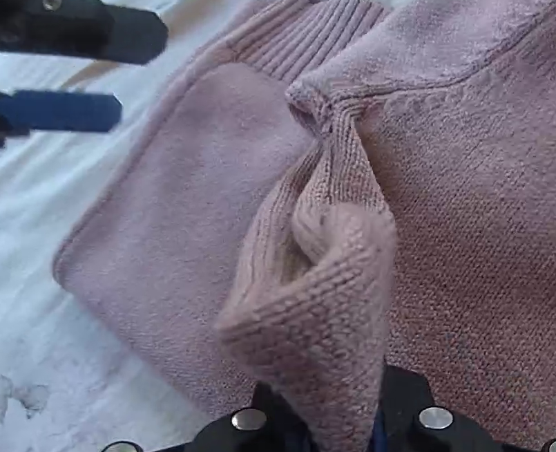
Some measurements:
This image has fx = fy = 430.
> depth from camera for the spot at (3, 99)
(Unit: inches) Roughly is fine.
6
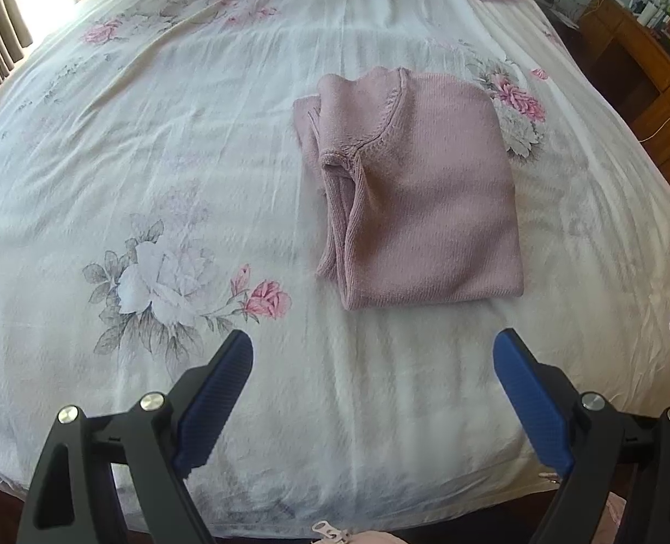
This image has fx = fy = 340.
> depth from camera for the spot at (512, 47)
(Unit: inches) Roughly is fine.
23
